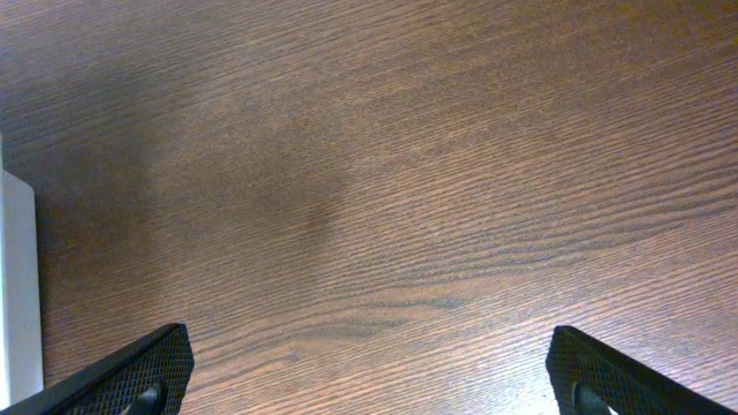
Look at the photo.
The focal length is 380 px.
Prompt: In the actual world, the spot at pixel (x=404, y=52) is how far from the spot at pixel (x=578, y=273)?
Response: 17.1 centimetres

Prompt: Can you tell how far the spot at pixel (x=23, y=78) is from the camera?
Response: 25.0 centimetres

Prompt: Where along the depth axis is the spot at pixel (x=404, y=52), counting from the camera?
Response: 24.3 centimetres

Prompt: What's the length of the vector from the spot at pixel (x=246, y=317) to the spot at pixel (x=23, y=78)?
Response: 22.4 centimetres

